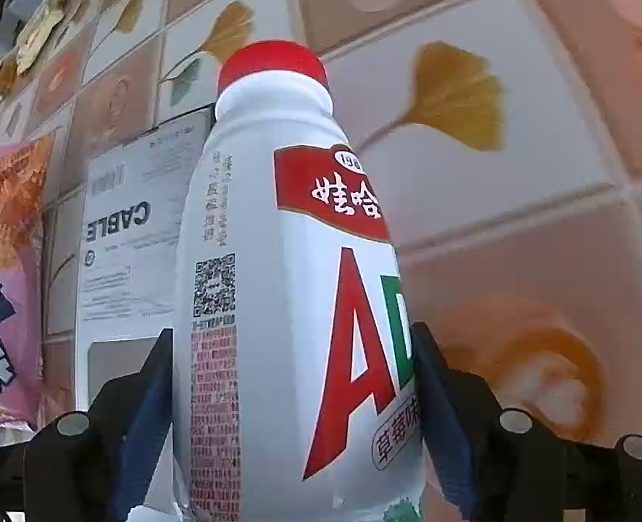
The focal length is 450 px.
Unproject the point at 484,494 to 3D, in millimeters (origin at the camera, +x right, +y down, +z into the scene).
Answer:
(30, 42, 69)

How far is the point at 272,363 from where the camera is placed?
3.39 inches

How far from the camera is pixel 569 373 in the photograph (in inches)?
4.25

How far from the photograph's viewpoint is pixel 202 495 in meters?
0.079

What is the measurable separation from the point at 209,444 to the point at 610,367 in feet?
0.343

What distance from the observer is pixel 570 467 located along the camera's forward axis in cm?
7.1

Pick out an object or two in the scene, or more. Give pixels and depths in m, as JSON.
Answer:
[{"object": "white strawberry-drink bottle", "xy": [296, 329], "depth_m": 0.089}]

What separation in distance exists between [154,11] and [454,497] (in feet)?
1.084

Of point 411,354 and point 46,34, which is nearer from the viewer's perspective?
point 411,354

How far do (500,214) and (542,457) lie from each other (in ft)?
0.258

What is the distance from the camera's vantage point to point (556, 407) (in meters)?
0.107

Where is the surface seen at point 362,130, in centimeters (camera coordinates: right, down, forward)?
(1.6, -4.8, 16.0)

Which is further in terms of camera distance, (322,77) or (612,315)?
(322,77)

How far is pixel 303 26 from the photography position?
0.624 feet

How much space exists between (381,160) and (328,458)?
0.105 meters

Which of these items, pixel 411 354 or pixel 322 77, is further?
pixel 322 77

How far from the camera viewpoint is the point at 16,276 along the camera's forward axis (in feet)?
0.717

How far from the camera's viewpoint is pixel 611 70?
118 mm
